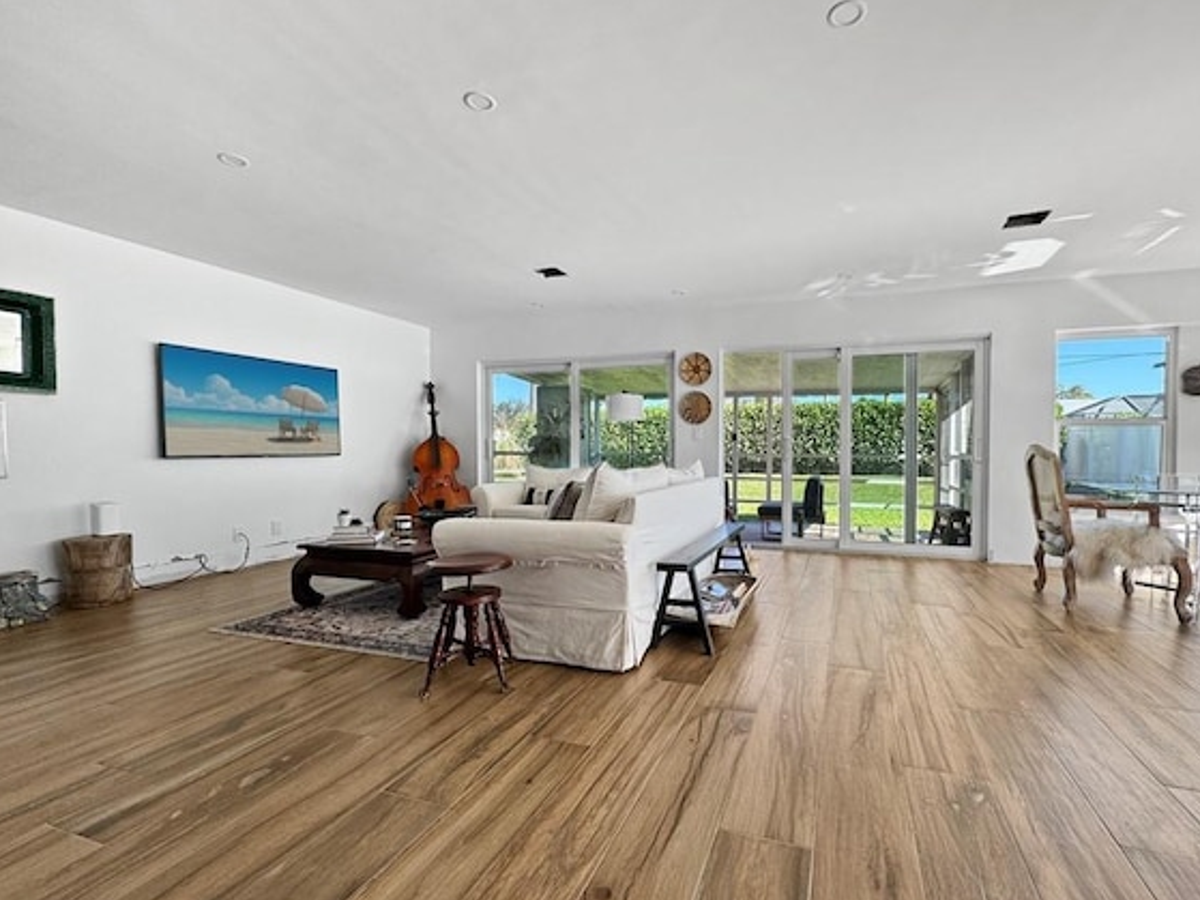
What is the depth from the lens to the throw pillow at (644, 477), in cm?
337.9
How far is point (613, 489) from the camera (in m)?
2.930
